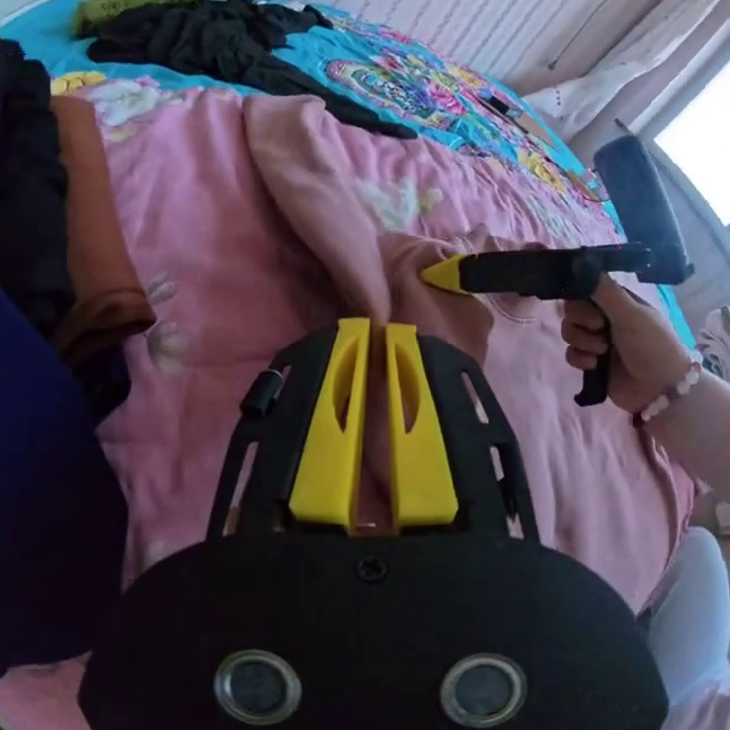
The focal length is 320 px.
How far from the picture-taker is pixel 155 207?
211 millimetres

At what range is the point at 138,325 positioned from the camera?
0.164m

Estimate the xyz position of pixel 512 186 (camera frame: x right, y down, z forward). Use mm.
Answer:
(289, -342, 511)

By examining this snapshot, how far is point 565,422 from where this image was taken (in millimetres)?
322

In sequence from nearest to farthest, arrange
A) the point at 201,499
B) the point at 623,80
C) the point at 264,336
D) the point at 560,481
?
the point at 201,499 → the point at 264,336 → the point at 560,481 → the point at 623,80

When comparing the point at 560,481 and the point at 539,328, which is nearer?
the point at 560,481

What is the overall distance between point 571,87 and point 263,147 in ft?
6.596

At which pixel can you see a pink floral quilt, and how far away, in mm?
(210, 217), 231 mm

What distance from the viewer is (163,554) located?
0.143m

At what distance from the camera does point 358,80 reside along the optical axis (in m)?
0.490

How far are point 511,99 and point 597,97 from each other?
0.697 meters

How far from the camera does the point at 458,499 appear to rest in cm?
6.7

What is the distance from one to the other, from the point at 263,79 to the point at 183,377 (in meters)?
0.490

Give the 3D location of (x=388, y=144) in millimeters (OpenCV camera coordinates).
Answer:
(31, -324, 396)

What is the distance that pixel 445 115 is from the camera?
0.584 metres

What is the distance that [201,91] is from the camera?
11.28 inches

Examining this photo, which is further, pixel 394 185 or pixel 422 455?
pixel 394 185

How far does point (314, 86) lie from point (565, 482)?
679 millimetres

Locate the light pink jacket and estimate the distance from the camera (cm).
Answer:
(528, 443), 28.8 cm

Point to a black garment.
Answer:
[210, 32]
